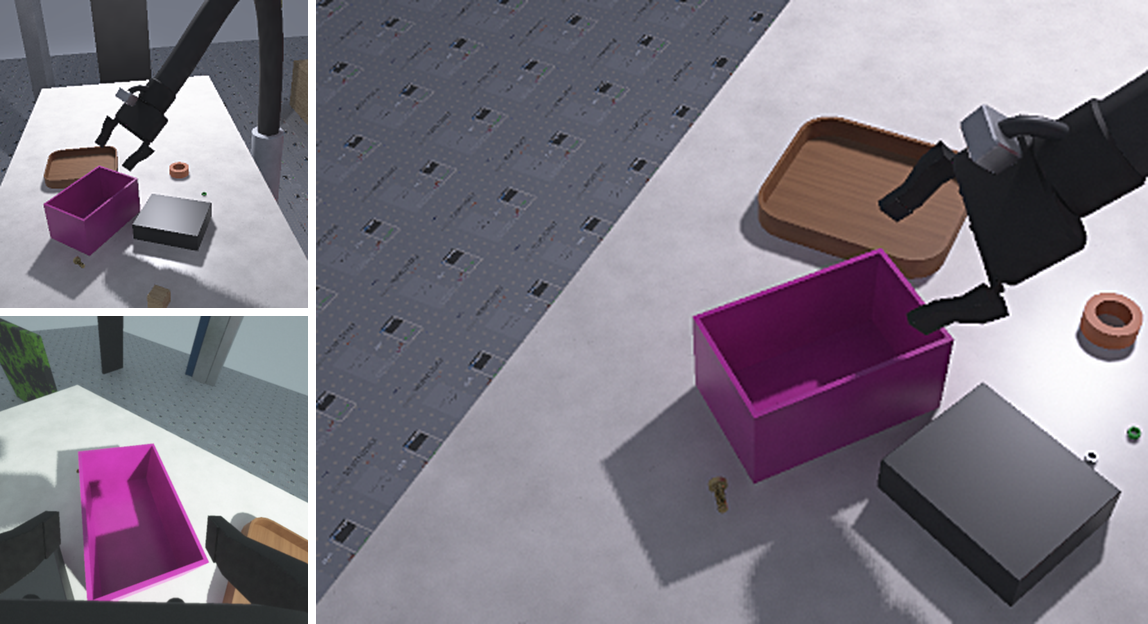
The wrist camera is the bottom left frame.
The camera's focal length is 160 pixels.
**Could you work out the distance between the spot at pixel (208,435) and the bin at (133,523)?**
75.3 inches.

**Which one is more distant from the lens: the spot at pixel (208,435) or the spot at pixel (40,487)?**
The spot at pixel (208,435).

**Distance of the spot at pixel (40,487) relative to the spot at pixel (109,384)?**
100.1 inches.

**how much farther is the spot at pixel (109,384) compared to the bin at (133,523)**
84.9 inches.

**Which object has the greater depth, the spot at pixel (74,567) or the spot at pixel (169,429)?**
The spot at pixel (169,429).

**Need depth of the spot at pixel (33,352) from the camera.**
48.6 inches.

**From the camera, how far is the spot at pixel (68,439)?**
14.1 inches.

